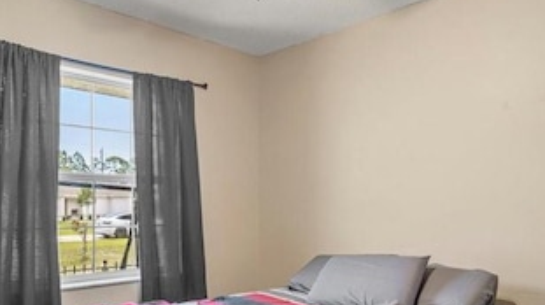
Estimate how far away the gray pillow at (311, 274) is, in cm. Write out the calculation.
Endpoints: (320, 254), (296, 292)
Real size ≈ 30.9 cm
Apparent size = √((320 − 296)² + (292 − 254)²) = 45 px
Focal length ≈ 460 px
Distance = focal length × real size / apparent size = 460 × 30.9 / 45 = 315.9 cm
